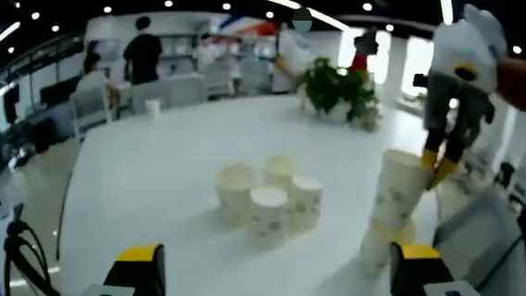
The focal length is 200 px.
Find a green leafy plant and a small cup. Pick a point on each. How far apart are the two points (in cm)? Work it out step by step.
Green leafy plant: at (329, 88), depth ~ 78.9 cm
Small cup: at (269, 200), depth ~ 26.2 cm
Gap in the image plane ~ 44.4 cm
Depth gap = 78.9 - 26.2 = 52.7 cm
Distance = sqrt(gap in the image plane**2 + depth gap**2) = sqrt(44.4**2 + 52.7**2) = 68.9 cm
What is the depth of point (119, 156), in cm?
48.4
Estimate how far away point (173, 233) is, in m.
0.284
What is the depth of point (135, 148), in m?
0.533
